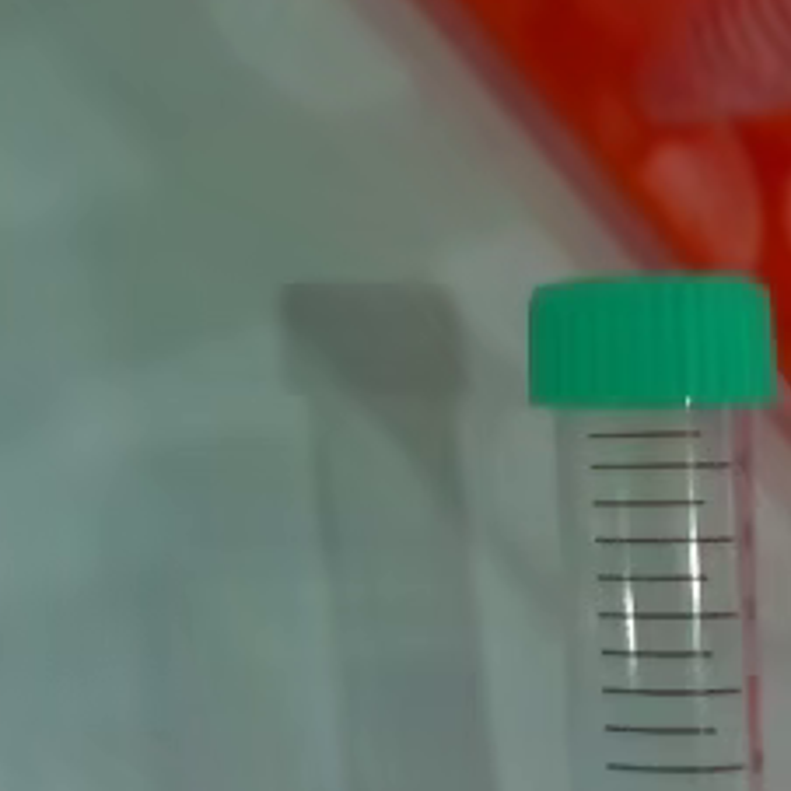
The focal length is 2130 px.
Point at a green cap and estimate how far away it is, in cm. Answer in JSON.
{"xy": [652, 341], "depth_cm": 17.5}
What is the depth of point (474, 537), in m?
0.22
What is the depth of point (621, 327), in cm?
17.6
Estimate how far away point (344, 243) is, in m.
0.23
